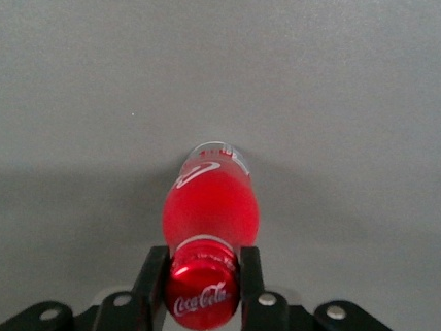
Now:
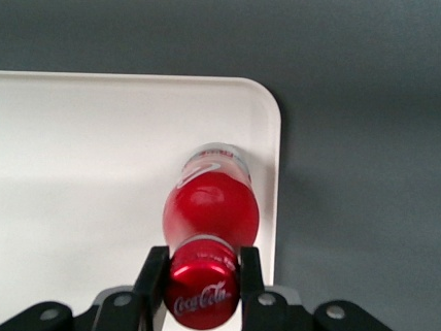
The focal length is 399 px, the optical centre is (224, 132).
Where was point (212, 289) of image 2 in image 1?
moved
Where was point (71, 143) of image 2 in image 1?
out of view
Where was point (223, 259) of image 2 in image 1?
moved
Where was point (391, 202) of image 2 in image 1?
out of view
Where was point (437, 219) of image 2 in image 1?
out of view
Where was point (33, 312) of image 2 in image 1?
on the gripper
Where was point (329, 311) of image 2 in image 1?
on the gripper
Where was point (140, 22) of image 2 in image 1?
out of view
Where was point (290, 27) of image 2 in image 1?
out of view
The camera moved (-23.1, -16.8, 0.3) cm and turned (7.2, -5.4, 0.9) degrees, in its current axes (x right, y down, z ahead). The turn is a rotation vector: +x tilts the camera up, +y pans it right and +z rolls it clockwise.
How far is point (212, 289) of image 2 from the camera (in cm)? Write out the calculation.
Same point in image 1: it moved, so can't triangulate
Depth by eye ~ 13.6 cm
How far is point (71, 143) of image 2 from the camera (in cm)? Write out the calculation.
Same point in image 1: out of view, so can't triangulate
Depth by eye ~ 33.6 cm
